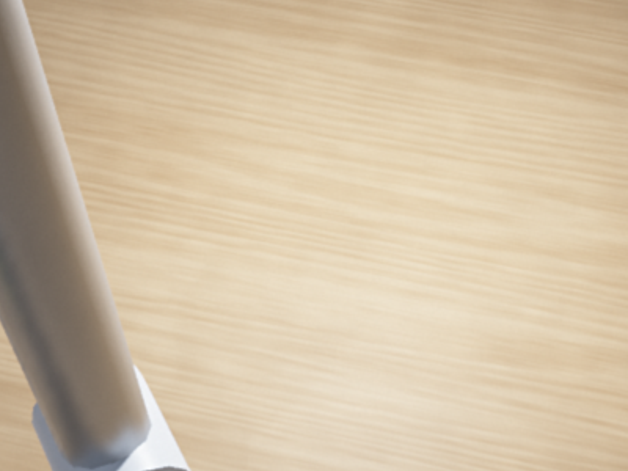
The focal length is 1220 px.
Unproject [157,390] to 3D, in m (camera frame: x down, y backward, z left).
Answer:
(0.101, -0.794, 0.102)

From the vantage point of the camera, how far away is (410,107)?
961 millimetres

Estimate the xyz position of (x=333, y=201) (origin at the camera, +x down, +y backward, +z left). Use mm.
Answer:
(-25, -899, -14)

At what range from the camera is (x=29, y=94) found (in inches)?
16.58

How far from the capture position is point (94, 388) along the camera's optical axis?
564mm

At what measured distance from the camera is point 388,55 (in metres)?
0.997

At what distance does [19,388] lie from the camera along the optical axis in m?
0.791

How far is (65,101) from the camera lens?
3.134 ft

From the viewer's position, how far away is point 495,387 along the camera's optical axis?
803 millimetres

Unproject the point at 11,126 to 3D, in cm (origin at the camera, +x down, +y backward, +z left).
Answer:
(-3.8, -42.2, 10.5)

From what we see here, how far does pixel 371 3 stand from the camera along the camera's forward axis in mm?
1036

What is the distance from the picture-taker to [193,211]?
0.889 metres
